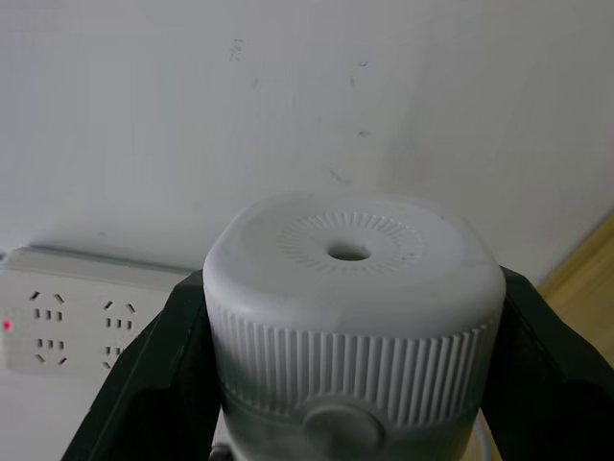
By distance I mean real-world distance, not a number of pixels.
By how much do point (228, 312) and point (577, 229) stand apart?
27.0cm

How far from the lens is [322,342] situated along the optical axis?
58 millimetres

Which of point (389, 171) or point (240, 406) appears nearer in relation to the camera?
point (240, 406)

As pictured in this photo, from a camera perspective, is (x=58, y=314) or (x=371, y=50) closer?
(x=371, y=50)

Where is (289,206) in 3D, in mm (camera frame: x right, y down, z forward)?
(-4, -6, 92)

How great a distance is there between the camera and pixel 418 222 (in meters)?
0.09

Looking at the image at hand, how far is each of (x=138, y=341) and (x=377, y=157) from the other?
183 millimetres

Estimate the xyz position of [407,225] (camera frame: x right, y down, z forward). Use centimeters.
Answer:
(2.3, -0.1, 8.5)

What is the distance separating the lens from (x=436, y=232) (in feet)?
0.26

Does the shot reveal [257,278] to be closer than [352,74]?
Yes

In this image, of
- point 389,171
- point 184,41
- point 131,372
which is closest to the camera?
point 131,372

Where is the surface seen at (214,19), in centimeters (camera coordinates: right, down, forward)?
(-4.3, -9.9, 17.6)

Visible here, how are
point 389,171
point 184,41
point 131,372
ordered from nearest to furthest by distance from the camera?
1. point 131,372
2. point 184,41
3. point 389,171

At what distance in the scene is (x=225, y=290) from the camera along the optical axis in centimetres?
6.4

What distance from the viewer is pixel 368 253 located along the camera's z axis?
0.08 metres

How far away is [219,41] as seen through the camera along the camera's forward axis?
0.596ft

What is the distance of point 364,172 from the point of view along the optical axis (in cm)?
22.8

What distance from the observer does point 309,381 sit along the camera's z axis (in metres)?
0.06

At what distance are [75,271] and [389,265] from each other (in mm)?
229

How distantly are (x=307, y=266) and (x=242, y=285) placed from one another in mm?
13

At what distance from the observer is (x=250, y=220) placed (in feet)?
0.28

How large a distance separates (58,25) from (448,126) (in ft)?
0.67

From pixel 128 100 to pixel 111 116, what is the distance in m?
0.01
